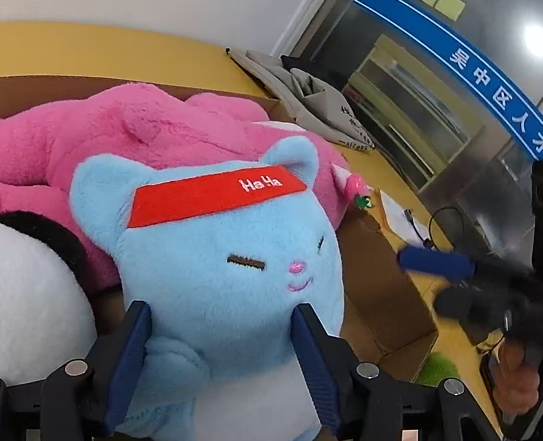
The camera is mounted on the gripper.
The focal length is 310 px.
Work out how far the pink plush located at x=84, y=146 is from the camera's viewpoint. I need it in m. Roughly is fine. About 0.16 m.
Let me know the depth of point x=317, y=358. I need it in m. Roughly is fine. About 0.09 m.
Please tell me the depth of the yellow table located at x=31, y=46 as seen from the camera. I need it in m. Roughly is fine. About 0.34 m.
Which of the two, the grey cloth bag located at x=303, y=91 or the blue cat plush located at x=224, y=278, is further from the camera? The grey cloth bag.
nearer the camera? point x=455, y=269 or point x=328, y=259 Point x=328, y=259.
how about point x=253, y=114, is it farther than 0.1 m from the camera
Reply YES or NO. YES.
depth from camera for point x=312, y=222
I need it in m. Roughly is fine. About 0.14 m.
